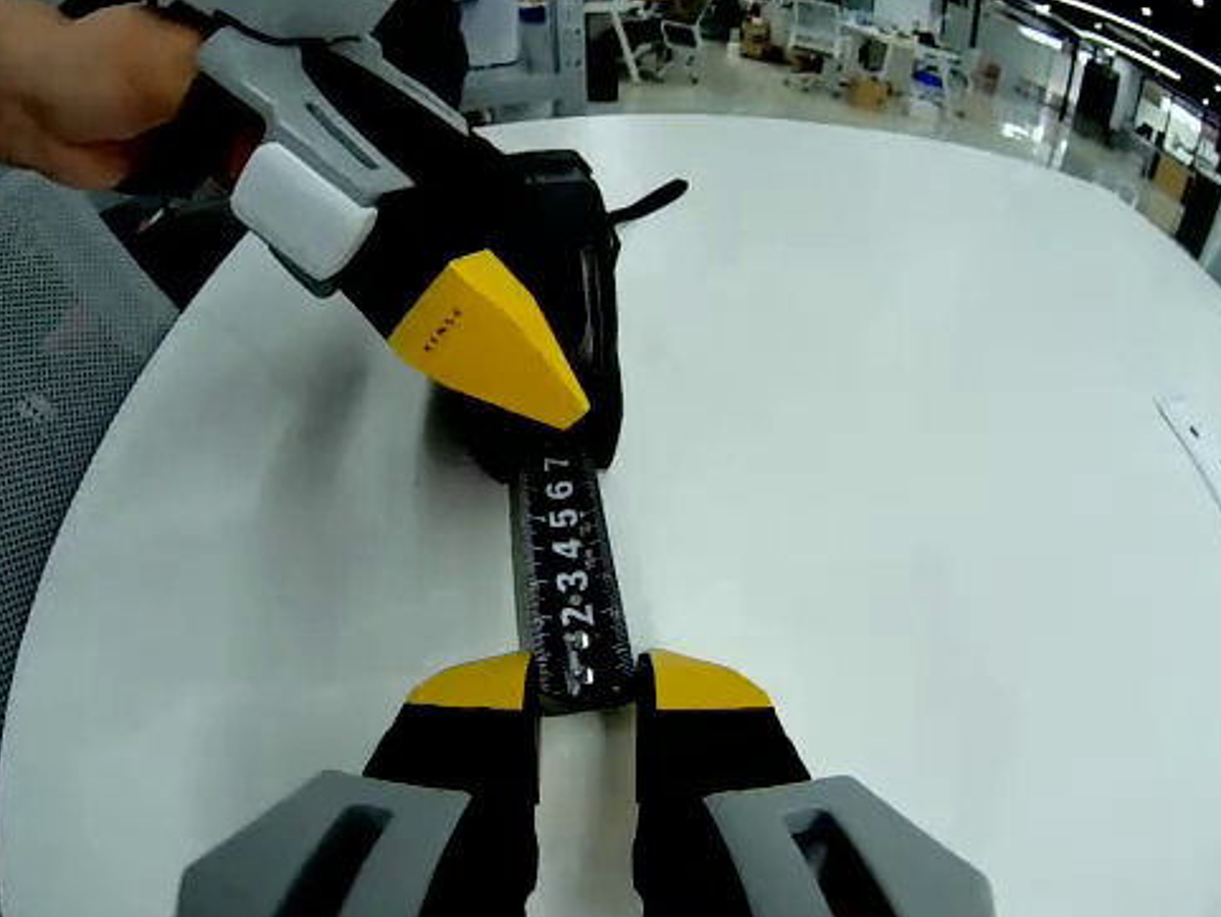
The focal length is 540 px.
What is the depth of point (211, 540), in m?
0.150
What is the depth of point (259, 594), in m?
0.138
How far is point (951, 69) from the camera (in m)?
3.294
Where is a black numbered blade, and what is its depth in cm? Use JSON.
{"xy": [571, 604], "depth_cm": 11.9}
